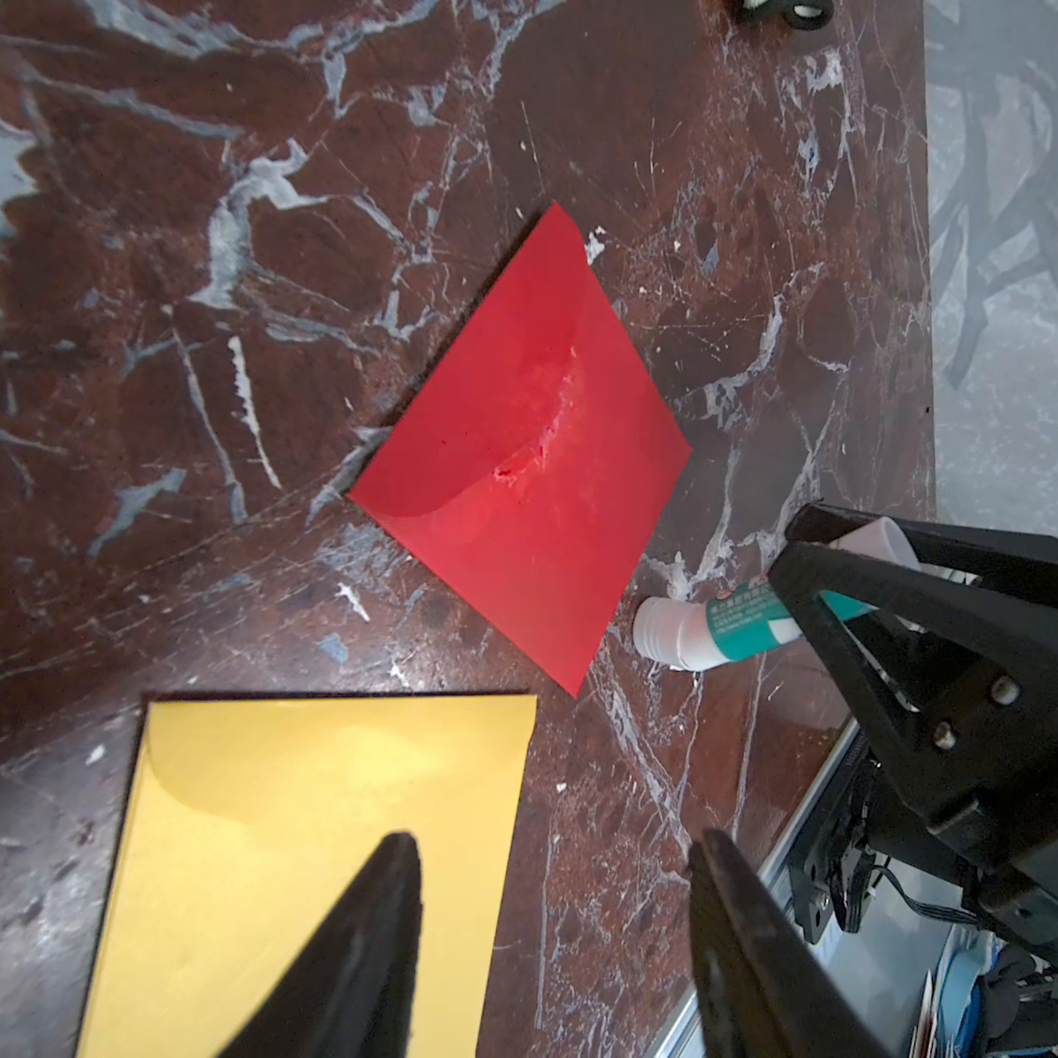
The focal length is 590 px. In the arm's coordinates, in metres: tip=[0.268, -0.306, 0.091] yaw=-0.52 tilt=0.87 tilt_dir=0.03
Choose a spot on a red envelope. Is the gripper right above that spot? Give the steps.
Red envelope: at (521, 475)
Where the gripper would land: (338, 728)
Error right in the picture ≈ 0.058 m
Error up in the picture ≈ 0.061 m
Picture right, in the arm's axes = (cos(yaw), sin(yaw)) = (cos(-0.52), sin(-0.52)) = (0.868, -0.497)
Picture up, in the arm's axes = (-sin(yaw), cos(yaw)) = (0.497, 0.868)
Move = error right × picture right + error up × picture up = 0.058 × (0.868, -0.497) + 0.061 × (0.497, 0.868) = (0.081, 0.024) m
New position = tip + move = (0.268, -0.306) + (0.081, 0.024) = (0.349, -0.282) m
Length of the move = √(0.081² + 0.024²) = 0.084 m
Lined up (within 0.02 m)? 0.084 ≥ 0.02, so no
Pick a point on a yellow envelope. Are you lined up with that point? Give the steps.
Yellow envelope: at (274, 787)
Where the gripper would land: (338, 728)
Error right in the picture ≈ -0.016 m
Error up in the picture ≈ -0.009 m
Picture right, in the arm's axes = (cos(yaw), sin(yaw)) = (cos(-0.52), sin(-0.52)) = (0.868, -0.497)
Picture up, in the arm's axes = (-sin(yaw), cos(yaw)) = (0.497, 0.868)
Move = error right × picture right + error up × picture up = -0.016 × (0.868, -0.497) + (-0.009) × (0.497, 0.868) = (-0.018, 0.000) m
New position = tip + move = (0.268, -0.306) + (-0.018, 0.000) = (0.250, -0.306) m
Length of the move = √((-0.018)² + 0.000²) = 0.018 m
Lined up (within 0.02 m)? 0.018 < 0.02, so yes
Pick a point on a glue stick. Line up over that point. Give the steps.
Glue stick: at (692, 637)
Where the gripper would land: (338, 728)
Error right in the picture ≈ 0.122 m
Error up in the picture ≈ 0.005 m
Picture right, in the arm's axes = (cos(yaw), sin(yaw)) = (cos(-0.52), sin(-0.52)) = (0.868, -0.497)
Picture up, in the arm's axes = (-sin(yaw), cos(yaw)) = (0.497, 0.868)
Move = error right × picture right + error up × picture up = 0.122 × (0.868, -0.497) + 0.005 × (0.497, 0.868) = (0.108, -0.056) m
New position = tip + move = (0.268, -0.306) + (0.108, -0.056) = (0.376, -0.362) m
Length of the move = √(0.108² + (-0.056)²) = 0.122 m
Already lined up (within 0.02 m)? 0.122 ≥ 0.02, so no
